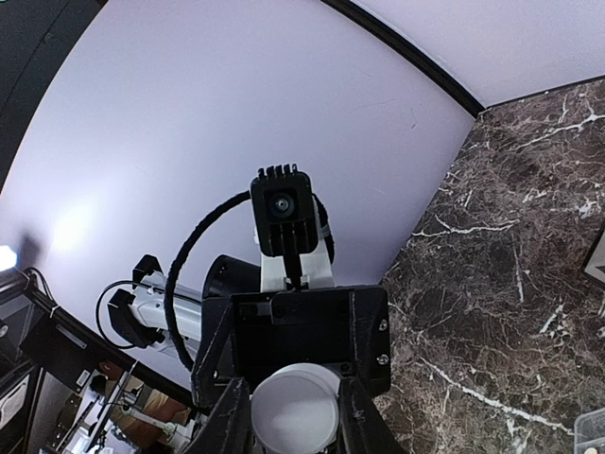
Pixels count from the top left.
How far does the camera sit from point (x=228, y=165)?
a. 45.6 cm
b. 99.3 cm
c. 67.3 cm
c. 67.3 cm
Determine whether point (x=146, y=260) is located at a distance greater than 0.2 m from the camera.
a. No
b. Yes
b. Yes
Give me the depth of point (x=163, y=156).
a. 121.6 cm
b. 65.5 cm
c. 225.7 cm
b. 65.5 cm
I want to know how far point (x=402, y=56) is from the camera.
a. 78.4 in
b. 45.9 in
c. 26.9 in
c. 26.9 in
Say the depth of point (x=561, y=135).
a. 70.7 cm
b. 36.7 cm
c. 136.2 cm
b. 36.7 cm
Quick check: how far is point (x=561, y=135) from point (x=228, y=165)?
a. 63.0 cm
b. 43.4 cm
a. 63.0 cm
